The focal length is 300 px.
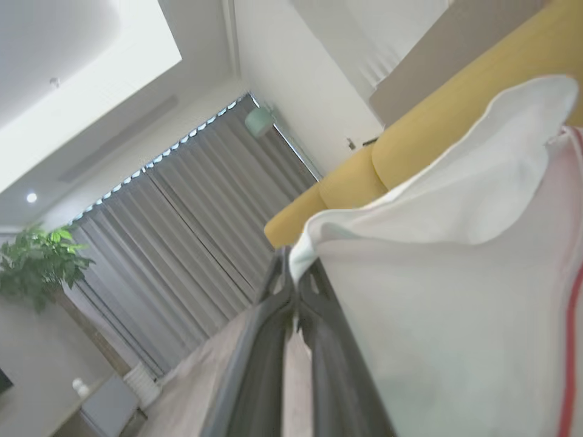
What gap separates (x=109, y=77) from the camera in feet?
7.79

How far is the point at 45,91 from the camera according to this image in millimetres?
2102

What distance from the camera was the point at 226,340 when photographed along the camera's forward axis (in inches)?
112.29

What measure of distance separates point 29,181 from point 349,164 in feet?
9.94

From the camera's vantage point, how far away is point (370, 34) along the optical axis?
5.561ft

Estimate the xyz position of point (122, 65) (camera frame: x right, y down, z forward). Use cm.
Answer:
(-134.1, -121.3, 236.2)

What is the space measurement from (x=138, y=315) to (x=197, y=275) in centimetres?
81.0

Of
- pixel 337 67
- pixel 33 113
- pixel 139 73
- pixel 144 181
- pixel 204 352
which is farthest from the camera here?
pixel 144 181

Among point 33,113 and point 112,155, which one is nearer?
point 33,113

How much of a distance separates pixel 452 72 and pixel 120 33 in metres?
2.22

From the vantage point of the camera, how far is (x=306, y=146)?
3211mm

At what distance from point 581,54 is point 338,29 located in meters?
1.48

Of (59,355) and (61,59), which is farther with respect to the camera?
(59,355)

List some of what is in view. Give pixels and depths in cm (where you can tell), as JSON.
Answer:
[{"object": "yellow backrest", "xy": [452, 109], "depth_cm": 90.6}, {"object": "white sleeve", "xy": [452, 315]}, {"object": "potted plant", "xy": [35, 263], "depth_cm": 242.0}]

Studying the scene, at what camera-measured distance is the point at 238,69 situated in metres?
3.41

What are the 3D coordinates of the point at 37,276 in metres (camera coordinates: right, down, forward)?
(-2.135, 0.486, 2.414)

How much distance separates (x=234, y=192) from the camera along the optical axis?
3.58 meters

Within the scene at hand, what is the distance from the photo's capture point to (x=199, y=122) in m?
3.51
